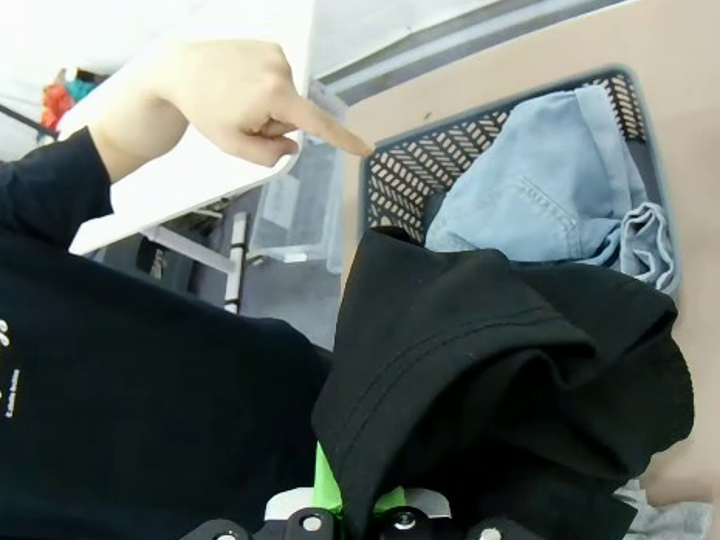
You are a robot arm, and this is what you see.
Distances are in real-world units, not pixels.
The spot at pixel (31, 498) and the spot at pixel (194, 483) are 0.183 metres apart.
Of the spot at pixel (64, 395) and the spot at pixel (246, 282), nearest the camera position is the spot at pixel (64, 395).
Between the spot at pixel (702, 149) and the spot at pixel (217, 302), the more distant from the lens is the spot at pixel (217, 302).
